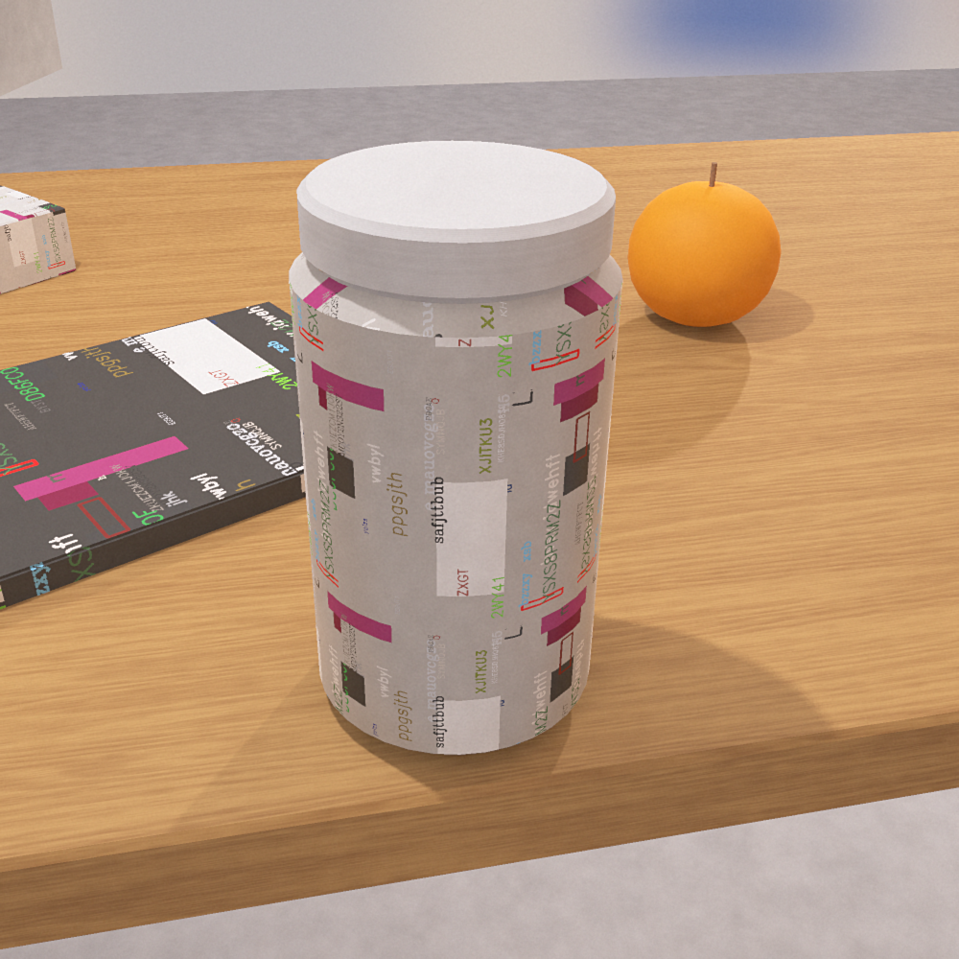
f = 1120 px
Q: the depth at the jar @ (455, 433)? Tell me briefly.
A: The jar @ (455, 433) sits 0.227 m from the camera.
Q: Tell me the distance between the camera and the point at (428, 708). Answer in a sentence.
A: The estimated depth of the point at (428, 708) from the camera is 0.266 m.
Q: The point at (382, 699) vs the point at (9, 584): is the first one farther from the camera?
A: No.
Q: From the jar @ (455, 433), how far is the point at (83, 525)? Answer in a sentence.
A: The distance of the jar @ (455, 433) from the point at (83, 525) is about 0.172 m.
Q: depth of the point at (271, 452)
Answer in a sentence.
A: Measured from the camera, the point at (271, 452) is 0.389 m away.
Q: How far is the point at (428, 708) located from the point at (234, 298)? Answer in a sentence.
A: Going straight from the point at (428, 708) to the point at (234, 298) covers 0.321 m.
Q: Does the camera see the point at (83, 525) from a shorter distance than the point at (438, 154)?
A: No.
